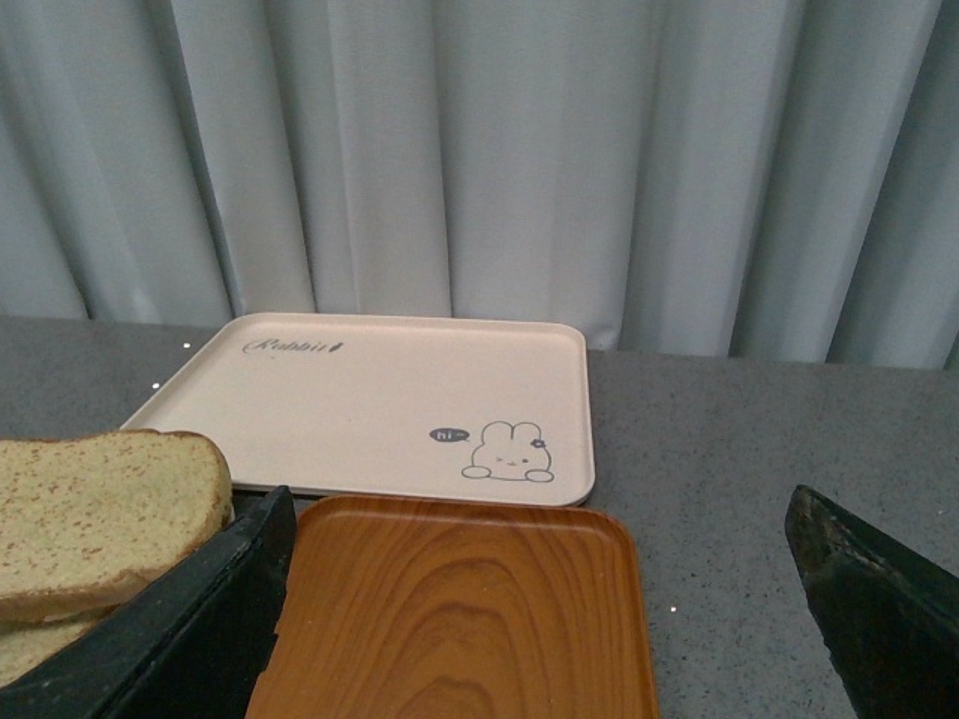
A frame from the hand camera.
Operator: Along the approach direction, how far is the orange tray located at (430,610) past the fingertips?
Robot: 154 millimetres
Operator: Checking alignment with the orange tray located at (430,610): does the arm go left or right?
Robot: left
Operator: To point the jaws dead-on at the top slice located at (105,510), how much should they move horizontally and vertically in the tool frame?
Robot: left 215 millimetres / down 162 millimetres
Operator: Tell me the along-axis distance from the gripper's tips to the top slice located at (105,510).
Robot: 166 millimetres
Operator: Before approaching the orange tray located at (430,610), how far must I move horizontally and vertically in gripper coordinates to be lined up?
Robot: left 37 millimetres / down 229 millimetres
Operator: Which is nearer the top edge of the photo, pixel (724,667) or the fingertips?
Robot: the fingertips
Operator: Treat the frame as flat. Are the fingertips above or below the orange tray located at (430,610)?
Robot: above
